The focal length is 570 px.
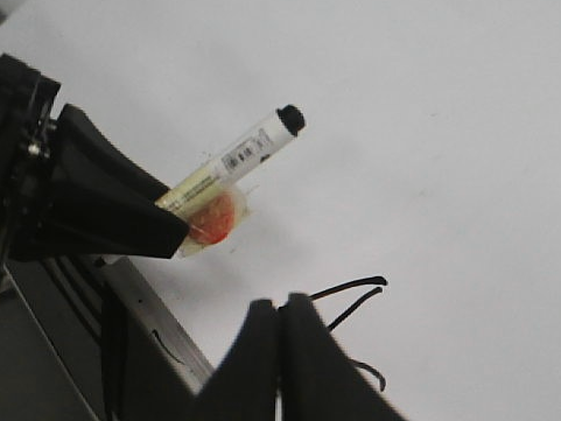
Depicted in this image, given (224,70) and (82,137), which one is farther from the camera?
(224,70)

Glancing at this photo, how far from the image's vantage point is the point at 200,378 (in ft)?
1.129

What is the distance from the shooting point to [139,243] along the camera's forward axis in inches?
10.08

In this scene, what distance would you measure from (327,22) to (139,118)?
6.19 inches

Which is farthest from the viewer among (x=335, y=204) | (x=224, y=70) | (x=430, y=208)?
(x=224, y=70)

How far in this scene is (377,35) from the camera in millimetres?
372

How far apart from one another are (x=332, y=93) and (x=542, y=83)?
0.409 feet

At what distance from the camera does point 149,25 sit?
0.457m

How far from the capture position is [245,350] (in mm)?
91

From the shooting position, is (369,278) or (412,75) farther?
(412,75)

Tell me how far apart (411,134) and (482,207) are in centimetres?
6.1

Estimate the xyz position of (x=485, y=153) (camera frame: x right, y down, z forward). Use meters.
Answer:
(0.116, -0.032, 0.321)

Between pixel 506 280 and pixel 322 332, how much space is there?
229 mm

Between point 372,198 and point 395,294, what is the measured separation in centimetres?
5.8

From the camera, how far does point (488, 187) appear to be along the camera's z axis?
31.5 centimetres

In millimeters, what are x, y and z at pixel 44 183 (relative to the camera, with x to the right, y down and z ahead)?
(-92, -11, 225)

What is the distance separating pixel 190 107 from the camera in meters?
0.416

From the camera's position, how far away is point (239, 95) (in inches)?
15.82

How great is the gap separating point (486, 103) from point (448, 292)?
0.367ft

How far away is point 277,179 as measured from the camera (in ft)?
1.211

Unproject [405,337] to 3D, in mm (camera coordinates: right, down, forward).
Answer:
(67, 68, 309)

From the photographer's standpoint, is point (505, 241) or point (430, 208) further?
point (430, 208)

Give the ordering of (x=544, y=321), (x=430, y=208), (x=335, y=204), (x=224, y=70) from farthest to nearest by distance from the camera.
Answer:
(x=224, y=70)
(x=335, y=204)
(x=430, y=208)
(x=544, y=321)
